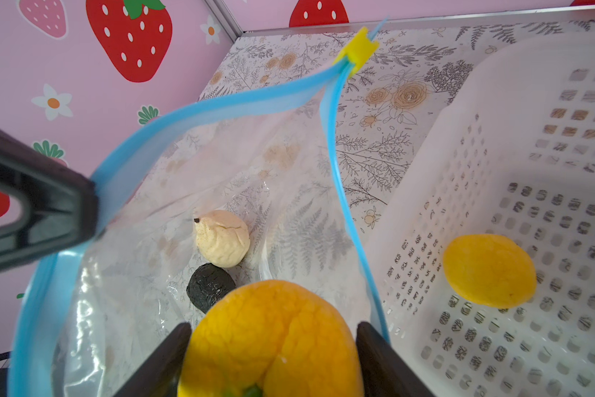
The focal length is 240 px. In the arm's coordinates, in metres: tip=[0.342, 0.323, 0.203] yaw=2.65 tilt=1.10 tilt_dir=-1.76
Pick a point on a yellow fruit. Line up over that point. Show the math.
Yellow fruit: at (268, 348)
Spot straight below the gripper: (270, 338)
Offset right in the image ≈ 0.011 m
Offset up in the image ≈ -0.004 m
Image right, in the arm's axes = (cos(yaw), sin(yaw)) = (cos(2.65), sin(2.65)) = (-0.882, 0.472)
Image up, in the arm's axes = (-sin(yaw), cos(yaw)) = (-0.472, -0.882)
Move = offset right × image right + offset up × image up = 0.011 × (-0.882, 0.472) + (-0.004) × (-0.472, -0.882) = (-0.008, 0.009) m
New position = tip + move = (0.342, 0.323) + (-0.008, 0.009) = (0.334, 0.332) m
Distance to move = √((-0.008)² + 0.009²) = 0.012 m
Lined up already (within 0.02 m)? 0.012 < 0.02, so yes
